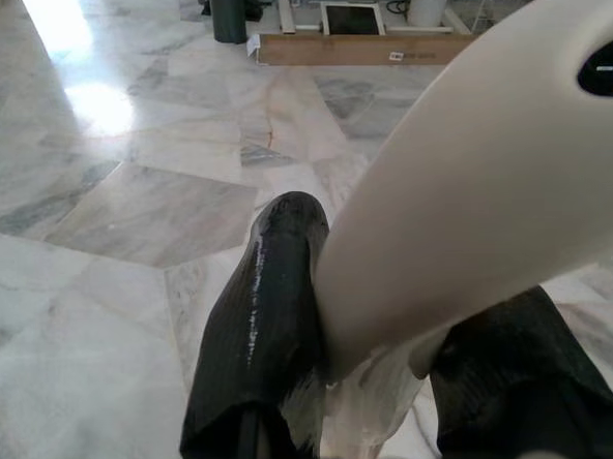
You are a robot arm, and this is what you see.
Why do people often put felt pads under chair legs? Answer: They help keep the chair legs from scratching the floor and make moving the chair quieter.
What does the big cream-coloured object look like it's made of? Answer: It looks like it is made of smooth plastic.
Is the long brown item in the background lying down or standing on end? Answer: It is lying down flat along the floor.
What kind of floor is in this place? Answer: It is a shiny, marble-like floor made of irregular pale and grey pieces.
Need depth of the point at [528, 264] from the camera. Answer: ~3.2 in
What distance is the cream dustpan handle at [467, 172] from the camera at? Answer: ~3.1 in
